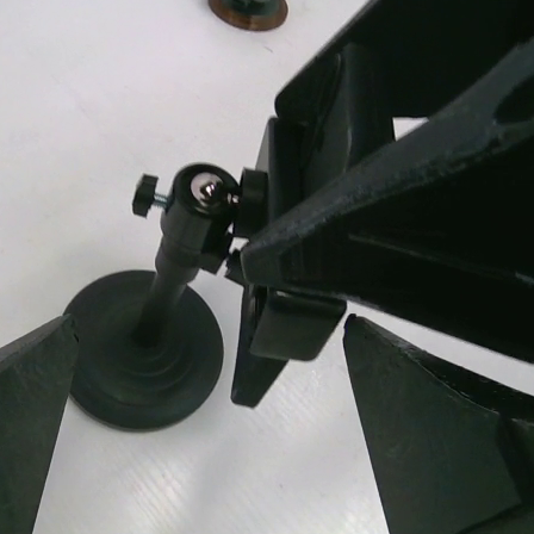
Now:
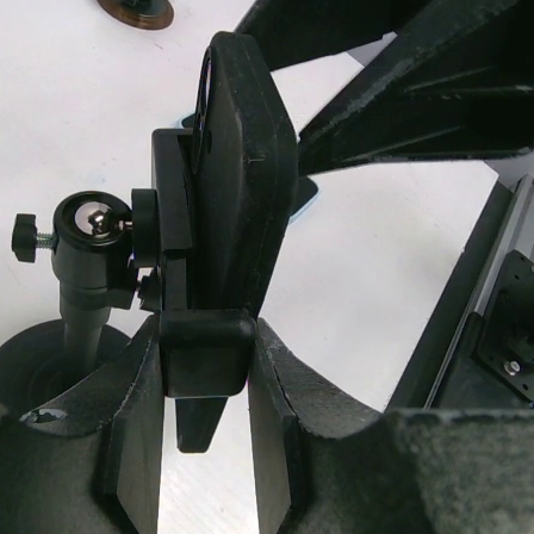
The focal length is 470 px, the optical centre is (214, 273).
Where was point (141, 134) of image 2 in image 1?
[244, 149]
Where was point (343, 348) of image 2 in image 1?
hidden
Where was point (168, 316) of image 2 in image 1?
moved
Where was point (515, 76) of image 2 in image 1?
moved
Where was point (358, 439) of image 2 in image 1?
on the gripper
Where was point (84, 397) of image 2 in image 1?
on the gripper
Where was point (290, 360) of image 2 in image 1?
on the gripper
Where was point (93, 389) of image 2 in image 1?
on the gripper
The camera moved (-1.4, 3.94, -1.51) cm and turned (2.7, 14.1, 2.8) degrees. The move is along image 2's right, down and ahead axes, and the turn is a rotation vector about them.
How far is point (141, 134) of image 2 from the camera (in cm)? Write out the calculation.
Match in image 1: (244, 149)
Lens distortion: small
With the camera's turn undone = (244, 149) rotated by (-2.7, -14.1, -2.8) degrees = (122, 172)
Parallax in y = 172 - 134 = 38 px
Pixels from centre = 172 - 273 = -101 px
Depth = (focal length * move down - pixels from centre * move ahead) / parallax = (470 * 3.94 - (-101) * (-1.51)) / 38 = (1851.8 - 152.51) / 38 = 1699.29 / 38 = 44.7 cm
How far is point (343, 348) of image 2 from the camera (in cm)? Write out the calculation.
Match in image 1: hidden, so can't triangulate
Depth ≈ 39.0 cm
